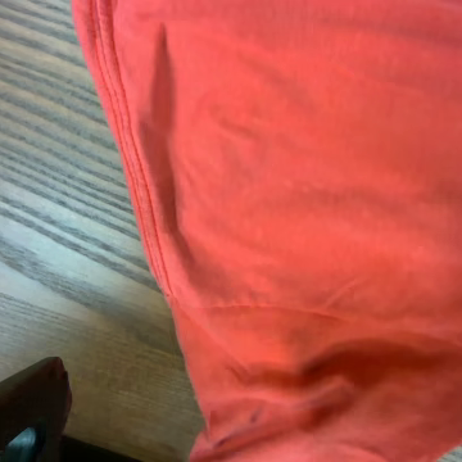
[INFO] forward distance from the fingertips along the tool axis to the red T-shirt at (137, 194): 117 millimeters
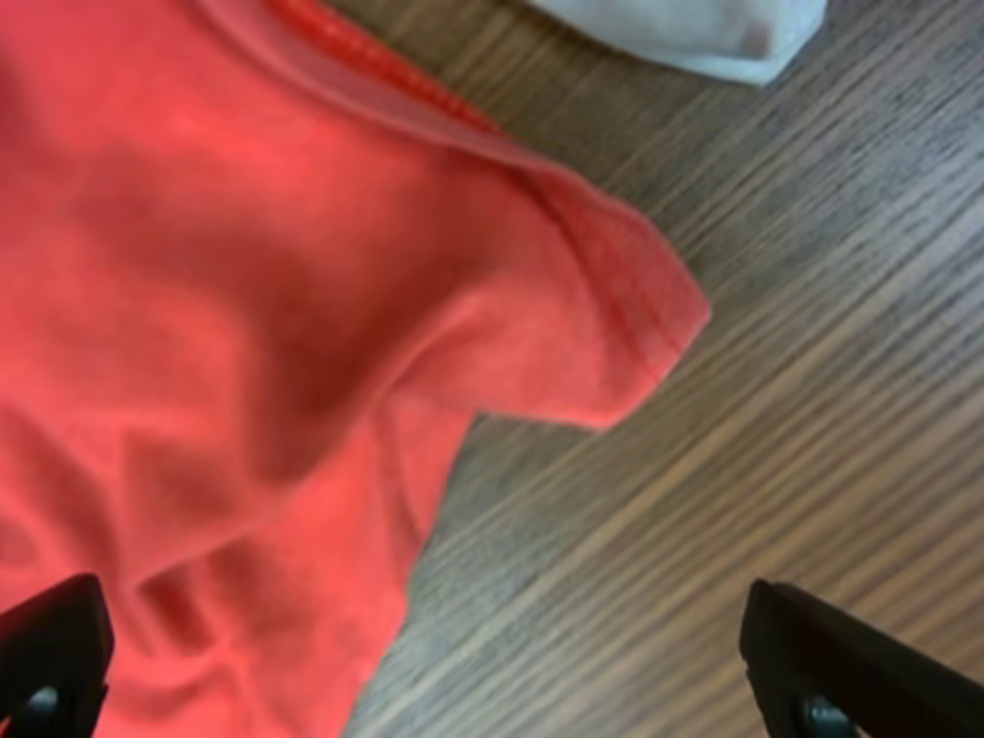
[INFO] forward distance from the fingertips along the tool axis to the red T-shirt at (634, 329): 55 millimeters
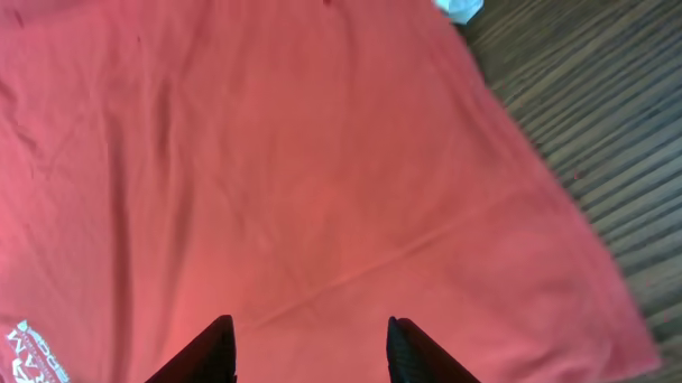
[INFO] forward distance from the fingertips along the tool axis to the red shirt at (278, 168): 159 millimeters
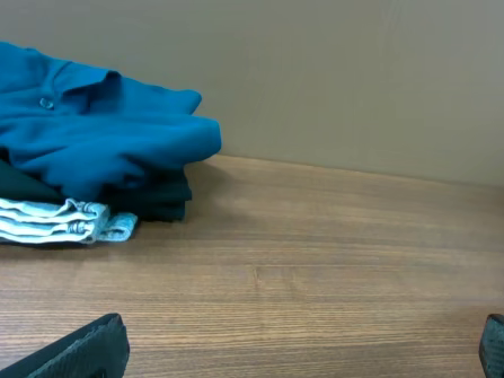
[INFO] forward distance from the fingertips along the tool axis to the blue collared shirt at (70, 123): 289 millimeters
